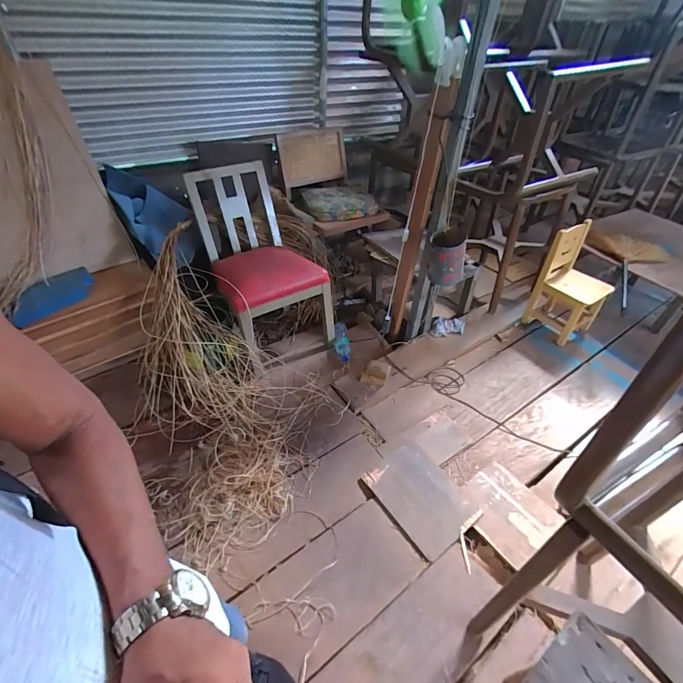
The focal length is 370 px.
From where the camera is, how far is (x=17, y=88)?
1.64 meters

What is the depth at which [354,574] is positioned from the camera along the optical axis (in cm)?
119.6

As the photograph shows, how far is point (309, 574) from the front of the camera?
1.19 meters

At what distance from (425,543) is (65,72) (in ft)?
8.39

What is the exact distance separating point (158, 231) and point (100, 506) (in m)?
1.93

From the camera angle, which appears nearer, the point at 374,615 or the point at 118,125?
the point at 374,615

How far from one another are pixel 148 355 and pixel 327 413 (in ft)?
3.08

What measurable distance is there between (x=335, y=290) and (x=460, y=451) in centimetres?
127.3

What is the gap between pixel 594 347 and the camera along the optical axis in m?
2.07

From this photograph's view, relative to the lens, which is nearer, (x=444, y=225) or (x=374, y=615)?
(x=374, y=615)

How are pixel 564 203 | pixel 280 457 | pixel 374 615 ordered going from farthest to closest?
1. pixel 564 203
2. pixel 280 457
3. pixel 374 615

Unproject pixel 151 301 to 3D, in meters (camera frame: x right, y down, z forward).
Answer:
(-0.954, -0.203, 1.844)

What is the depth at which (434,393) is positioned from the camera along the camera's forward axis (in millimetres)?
1782

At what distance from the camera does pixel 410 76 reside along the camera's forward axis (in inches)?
88.56

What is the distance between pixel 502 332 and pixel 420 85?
58.80 inches

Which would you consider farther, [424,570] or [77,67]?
[77,67]

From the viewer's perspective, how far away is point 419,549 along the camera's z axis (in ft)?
4.11

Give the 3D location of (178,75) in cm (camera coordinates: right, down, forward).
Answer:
(-82.3, -134.8, 186.1)

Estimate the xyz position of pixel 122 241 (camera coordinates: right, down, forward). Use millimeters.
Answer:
(-1191, -546, 2000)

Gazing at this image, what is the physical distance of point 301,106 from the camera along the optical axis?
2.43 metres

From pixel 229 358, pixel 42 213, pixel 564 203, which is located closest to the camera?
pixel 229 358

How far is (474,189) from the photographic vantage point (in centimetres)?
197.3

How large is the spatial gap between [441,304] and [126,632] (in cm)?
221.8
